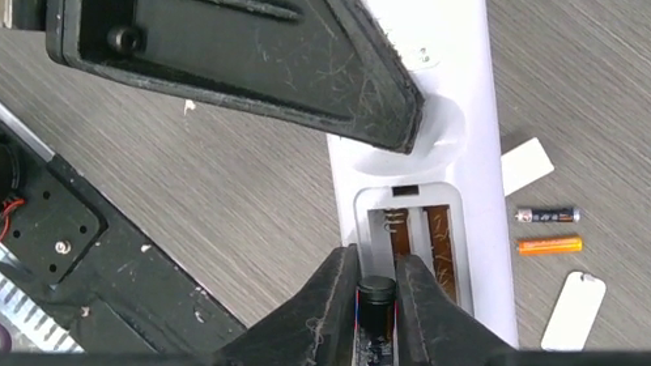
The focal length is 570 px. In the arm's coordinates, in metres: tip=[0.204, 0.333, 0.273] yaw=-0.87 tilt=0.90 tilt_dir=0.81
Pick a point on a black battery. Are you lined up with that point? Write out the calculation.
Black battery: pixel (375, 336)
Where the gripper would land if lowered vertically: (374, 264)
Offset right in the image ~ 0.003 m
Offset up in the image ~ -0.017 m
Image right, in the arm's axes = (cos(yaw), sin(yaw)) = (cos(-0.87), sin(-0.87)) = (0.645, -0.764)
Image up, in the arm's axes = (-sin(yaw), cos(yaw)) = (0.764, 0.645)
Move = offset right * image right + offset up * image up = 0.003 * (0.645, -0.764) + (-0.017) * (0.764, 0.645) = (-0.011, -0.013) m
New position = tip + move = (0.204, 0.333) + (-0.011, -0.013) = (0.193, 0.320) m
Length of the move = sqrt((-0.011)**2 + (-0.013)**2) = 0.017 m
Lined up (within 0.02 m)? 0.017 < 0.02, so yes
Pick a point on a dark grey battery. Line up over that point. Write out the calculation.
Dark grey battery: pixel (549, 216)
Where the gripper would land if lowered vertically: (374, 264)
Offset right in the image ~ 0.082 m
Offset up in the image ~ 0.008 m
Image right, in the arm's axes = (cos(yaw), sin(yaw)) = (cos(-0.87), sin(-0.87)) = (0.645, -0.764)
Image up, in the arm's axes = (-sin(yaw), cos(yaw)) = (0.764, 0.645)
Move = offset right * image right + offset up * image up = 0.082 * (0.645, -0.764) + 0.008 * (0.764, 0.645) = (0.059, -0.057) m
New position = tip + move = (0.204, 0.333) + (0.059, -0.057) = (0.263, 0.276) m
Length of the move = sqrt(0.059**2 + (-0.057)**2) = 0.082 m
Lined up before the move (within 0.02 m)? 0.082 >= 0.02, so no
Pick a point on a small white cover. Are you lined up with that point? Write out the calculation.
Small white cover: pixel (575, 309)
Where the gripper would land if lowered vertically: (374, 264)
Offset right in the image ~ 0.102 m
Offset up in the image ~ -0.057 m
Image right, in the arm's axes = (cos(yaw), sin(yaw)) = (cos(-0.87), sin(-0.87)) = (0.645, -0.764)
Image up, in the arm's axes = (-sin(yaw), cos(yaw)) = (0.764, 0.645)
Move = offset right * image right + offset up * image up = 0.102 * (0.645, -0.764) + (-0.057) * (0.764, 0.645) = (0.022, -0.115) m
New position = tip + move = (0.204, 0.333) + (0.022, -0.115) = (0.226, 0.218) m
Length of the move = sqrt(0.022**2 + (-0.115)**2) = 0.117 m
Lined up (within 0.02 m)? 0.117 >= 0.02, so no
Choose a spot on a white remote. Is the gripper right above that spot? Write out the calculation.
White remote: pixel (422, 30)
Where the gripper would land if lowered vertically: (374, 264)
Offset right in the image ~ 0.014 m
Offset up in the image ~ 0.057 m
Image right, in the arm's axes = (cos(yaw), sin(yaw)) = (cos(-0.87), sin(-0.87)) = (0.645, -0.764)
Image up, in the arm's axes = (-sin(yaw), cos(yaw)) = (0.764, 0.645)
Move = offset right * image right + offset up * image up = 0.014 * (0.645, -0.764) + 0.057 * (0.764, 0.645) = (0.053, 0.026) m
New position = tip + move = (0.204, 0.333) + (0.053, 0.026) = (0.257, 0.359) m
Length of the move = sqrt(0.053**2 + 0.026**2) = 0.059 m
Lined up (within 0.02 m)? 0.059 >= 0.02, so no
